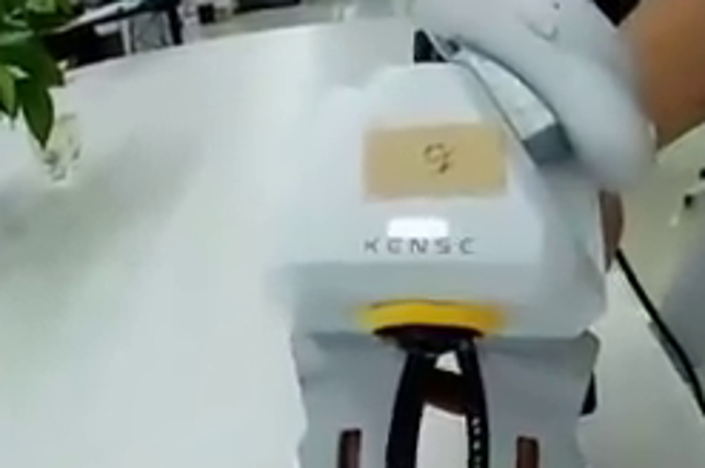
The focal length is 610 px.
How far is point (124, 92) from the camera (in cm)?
106.0
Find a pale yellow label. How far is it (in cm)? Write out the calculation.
Position in the image: (435, 158)
Edges: (366, 163), (503, 158)
Apparent size = √((503 - 366)² + (163 - 158)²) = 137 px
Actual size ≈ 2.4 cm
Depth = focal length × actual size / apparent size = 610 × 2.4 / 137 = 10.7 cm
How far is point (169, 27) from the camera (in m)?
1.761
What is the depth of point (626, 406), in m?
0.321
